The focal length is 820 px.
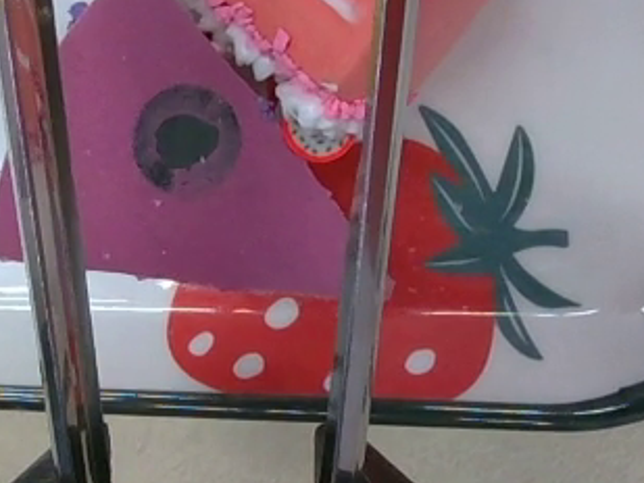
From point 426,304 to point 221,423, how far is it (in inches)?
2.32

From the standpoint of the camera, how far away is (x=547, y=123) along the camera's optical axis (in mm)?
170

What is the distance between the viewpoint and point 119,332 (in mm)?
182

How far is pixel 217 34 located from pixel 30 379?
0.303 feet

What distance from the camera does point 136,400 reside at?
0.581 ft

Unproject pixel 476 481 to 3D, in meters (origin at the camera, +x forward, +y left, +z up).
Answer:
(0.205, -0.038, -0.060)

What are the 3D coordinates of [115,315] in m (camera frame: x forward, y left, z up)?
(0.183, 0.047, -0.017)

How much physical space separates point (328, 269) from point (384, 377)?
0.043 m

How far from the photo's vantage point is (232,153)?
0.135m

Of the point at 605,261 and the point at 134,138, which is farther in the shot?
the point at 605,261

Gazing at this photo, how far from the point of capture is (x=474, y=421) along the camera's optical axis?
17.7cm

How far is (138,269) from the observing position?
0.444ft

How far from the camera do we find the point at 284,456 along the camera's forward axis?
20.3cm

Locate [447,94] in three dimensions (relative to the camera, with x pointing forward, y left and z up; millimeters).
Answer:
(167, -24, 28)

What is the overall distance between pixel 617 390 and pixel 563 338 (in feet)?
0.050

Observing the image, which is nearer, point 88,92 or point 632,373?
point 88,92

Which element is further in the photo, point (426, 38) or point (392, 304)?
point (392, 304)

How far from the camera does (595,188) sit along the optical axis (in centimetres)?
17.4

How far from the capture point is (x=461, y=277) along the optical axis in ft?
0.594

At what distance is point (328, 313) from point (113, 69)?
3.11 inches

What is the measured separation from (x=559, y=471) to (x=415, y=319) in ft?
0.191
